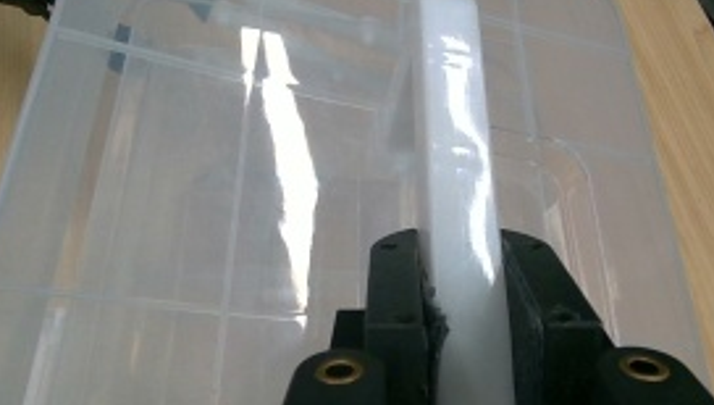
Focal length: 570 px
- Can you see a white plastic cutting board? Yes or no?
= No.
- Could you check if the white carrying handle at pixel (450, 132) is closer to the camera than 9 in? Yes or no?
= Yes.
